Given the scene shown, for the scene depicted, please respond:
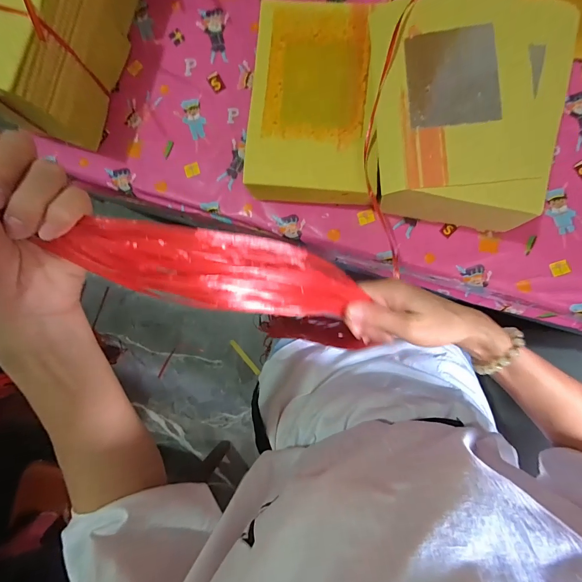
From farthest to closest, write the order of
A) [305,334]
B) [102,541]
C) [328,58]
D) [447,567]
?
[305,334], [328,58], [102,541], [447,567]

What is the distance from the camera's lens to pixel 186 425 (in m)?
1.195

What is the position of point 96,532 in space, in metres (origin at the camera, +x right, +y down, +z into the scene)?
(-0.149, 0.187, 0.253)

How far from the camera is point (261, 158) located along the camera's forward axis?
40.8 centimetres

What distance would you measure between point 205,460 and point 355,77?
1.139 metres

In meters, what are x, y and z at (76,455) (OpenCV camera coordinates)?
(-0.161, 0.124, 0.251)

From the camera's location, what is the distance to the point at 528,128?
33.7 centimetres

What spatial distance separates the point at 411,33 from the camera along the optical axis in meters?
0.369

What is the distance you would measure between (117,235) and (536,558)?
0.309m

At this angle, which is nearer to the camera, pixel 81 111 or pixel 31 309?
pixel 31 309

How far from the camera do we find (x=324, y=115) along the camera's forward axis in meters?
0.409

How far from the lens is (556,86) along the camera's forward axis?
33.5 centimetres

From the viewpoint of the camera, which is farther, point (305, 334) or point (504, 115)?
point (305, 334)

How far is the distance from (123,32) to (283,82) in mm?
249

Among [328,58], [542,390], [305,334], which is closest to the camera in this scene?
[542,390]

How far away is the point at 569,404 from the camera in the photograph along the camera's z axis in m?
0.292

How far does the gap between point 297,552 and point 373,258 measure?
33.7 cm

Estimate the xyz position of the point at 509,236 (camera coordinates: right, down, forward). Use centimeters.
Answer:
(27.6, -6.7, 40.9)

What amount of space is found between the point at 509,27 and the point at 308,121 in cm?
22.6

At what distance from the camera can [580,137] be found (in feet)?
1.341

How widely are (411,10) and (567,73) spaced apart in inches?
6.95

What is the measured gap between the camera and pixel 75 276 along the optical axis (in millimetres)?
219

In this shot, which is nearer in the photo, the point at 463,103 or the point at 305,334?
the point at 463,103
